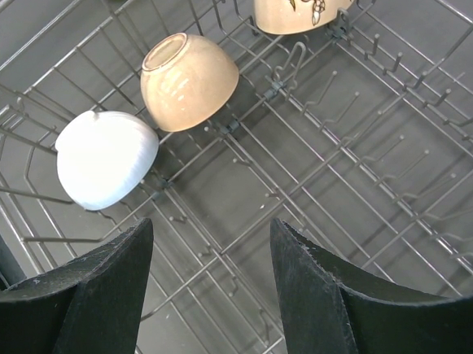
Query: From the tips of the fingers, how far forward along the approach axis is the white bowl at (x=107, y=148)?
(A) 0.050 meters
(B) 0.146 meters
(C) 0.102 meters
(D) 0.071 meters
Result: B
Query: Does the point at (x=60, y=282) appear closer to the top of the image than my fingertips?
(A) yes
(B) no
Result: B
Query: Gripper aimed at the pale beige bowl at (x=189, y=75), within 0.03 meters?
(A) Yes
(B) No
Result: B
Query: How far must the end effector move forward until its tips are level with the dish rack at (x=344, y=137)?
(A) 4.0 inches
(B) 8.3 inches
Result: B
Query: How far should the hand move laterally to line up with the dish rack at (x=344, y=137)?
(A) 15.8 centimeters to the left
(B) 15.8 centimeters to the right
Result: B
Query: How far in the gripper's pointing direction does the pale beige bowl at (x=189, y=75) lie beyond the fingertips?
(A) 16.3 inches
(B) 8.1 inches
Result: B
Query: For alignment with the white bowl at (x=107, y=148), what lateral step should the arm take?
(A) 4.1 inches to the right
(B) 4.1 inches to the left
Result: B
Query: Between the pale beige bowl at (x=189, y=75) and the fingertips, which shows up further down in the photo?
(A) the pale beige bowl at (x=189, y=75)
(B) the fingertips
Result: B
